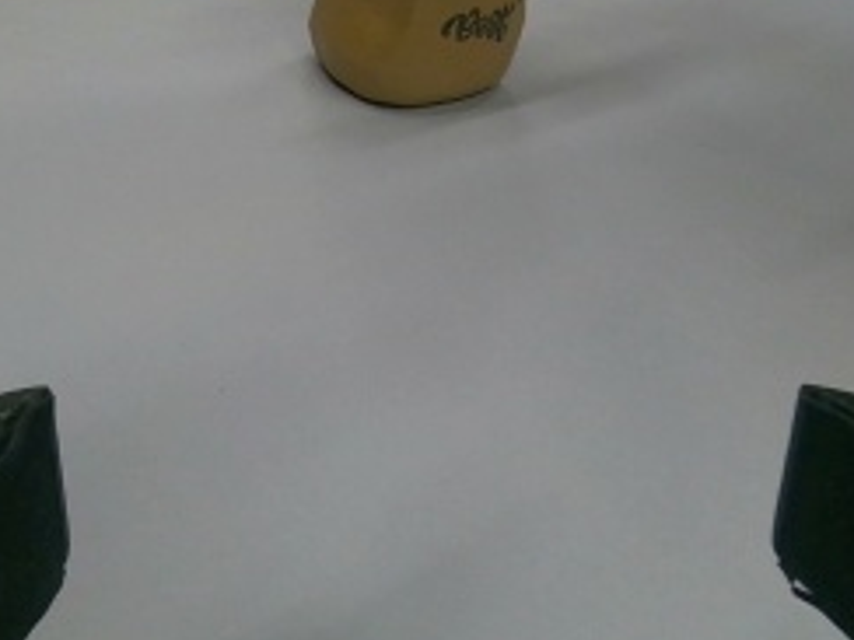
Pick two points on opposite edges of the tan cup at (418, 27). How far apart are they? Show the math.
Real size: about 8.0 cm
Edges: (313, 27), (519, 27)
Size in pixels = 519 - 313 = 206 px
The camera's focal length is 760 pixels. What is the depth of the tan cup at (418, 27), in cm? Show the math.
Distance from the camera = focal length * real size / size in pixels = 760 * 8.0 / 206 = 29.5 cm
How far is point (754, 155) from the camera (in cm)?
30.6
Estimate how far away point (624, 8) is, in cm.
41.6
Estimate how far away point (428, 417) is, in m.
0.185
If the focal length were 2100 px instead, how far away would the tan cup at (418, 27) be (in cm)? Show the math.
Distance from the camera = focal length * real size / size in pixels = 2100 * 8.0 / 206 = 81.6 cm
